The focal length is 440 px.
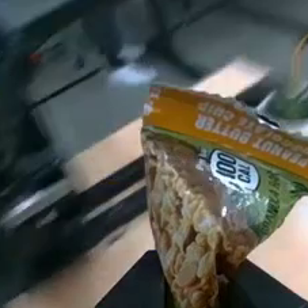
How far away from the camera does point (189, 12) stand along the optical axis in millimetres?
3141

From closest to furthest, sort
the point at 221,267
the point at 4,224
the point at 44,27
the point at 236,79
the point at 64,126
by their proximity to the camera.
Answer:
the point at 221,267 < the point at 4,224 < the point at 236,79 < the point at 44,27 < the point at 64,126

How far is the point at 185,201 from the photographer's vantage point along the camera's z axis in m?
0.091

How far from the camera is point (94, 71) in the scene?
2.791 meters

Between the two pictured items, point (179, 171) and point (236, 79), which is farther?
point (236, 79)

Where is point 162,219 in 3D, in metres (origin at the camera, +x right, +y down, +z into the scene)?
(0.002, 0.014, 0.095)

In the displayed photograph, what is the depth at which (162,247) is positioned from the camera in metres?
0.093

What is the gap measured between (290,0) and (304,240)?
9.210ft

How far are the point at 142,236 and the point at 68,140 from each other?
181.6cm

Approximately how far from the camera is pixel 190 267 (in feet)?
0.286

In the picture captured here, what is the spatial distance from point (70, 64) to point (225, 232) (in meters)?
2.905

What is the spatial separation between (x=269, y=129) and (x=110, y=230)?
0.430m

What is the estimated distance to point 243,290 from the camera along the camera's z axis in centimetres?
7.8

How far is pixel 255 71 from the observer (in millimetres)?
678

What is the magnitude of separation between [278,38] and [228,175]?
2.659 m

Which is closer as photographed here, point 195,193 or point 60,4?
point 195,193

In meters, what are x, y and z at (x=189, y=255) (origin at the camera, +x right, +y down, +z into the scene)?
(0.007, 0.021, 0.088)

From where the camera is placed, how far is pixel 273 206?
9.4cm

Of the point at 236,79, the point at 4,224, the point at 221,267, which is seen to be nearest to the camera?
the point at 221,267

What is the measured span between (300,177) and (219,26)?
116.58 inches

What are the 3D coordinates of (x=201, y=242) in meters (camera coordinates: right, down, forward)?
(0.009, 0.018, 0.088)

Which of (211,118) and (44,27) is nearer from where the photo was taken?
(211,118)

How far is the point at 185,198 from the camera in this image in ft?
0.300
